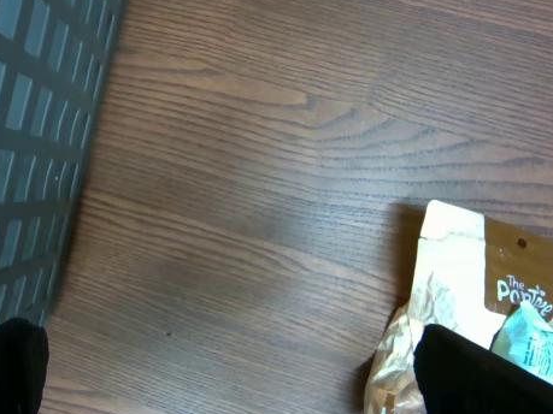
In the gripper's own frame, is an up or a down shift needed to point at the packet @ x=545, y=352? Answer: down
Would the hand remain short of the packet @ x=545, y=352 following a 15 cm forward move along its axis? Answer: no
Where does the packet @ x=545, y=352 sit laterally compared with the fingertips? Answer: 19.6 cm right
